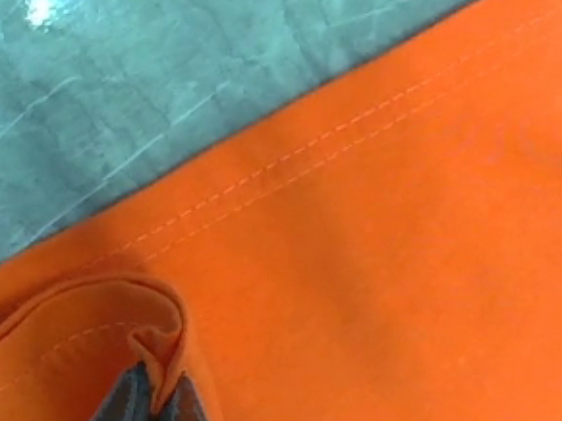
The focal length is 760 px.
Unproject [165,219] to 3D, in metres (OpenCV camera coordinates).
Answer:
(-0.028, 0.002, 0.179)

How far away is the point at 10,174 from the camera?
16.4cm

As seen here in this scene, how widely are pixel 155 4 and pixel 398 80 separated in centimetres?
6.3

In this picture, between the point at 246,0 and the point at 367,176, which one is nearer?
the point at 246,0

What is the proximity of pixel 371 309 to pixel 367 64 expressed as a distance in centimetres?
6.5

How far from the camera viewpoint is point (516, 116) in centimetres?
20.9

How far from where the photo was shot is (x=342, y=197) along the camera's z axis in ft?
0.65

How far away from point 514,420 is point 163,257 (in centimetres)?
13.0

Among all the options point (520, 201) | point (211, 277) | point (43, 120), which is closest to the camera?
point (43, 120)

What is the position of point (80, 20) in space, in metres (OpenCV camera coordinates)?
(-0.043, -0.040, 0.162)

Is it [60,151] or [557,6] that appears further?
[557,6]

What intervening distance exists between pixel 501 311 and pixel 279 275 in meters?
0.07

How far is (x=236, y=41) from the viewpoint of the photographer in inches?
6.97

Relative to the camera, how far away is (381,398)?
8.63 inches

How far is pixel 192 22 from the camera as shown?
17.2 centimetres

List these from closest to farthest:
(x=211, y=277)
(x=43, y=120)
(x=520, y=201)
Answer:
(x=43, y=120), (x=211, y=277), (x=520, y=201)

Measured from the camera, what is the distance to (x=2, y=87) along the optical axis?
0.16 m

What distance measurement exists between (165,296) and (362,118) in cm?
6.5

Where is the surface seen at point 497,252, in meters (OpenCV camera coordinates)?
(0.060, 0.012, 0.220)

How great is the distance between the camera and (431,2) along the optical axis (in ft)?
0.64

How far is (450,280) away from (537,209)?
0.102 ft

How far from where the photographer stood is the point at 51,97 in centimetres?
16.4

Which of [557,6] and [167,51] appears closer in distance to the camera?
[167,51]
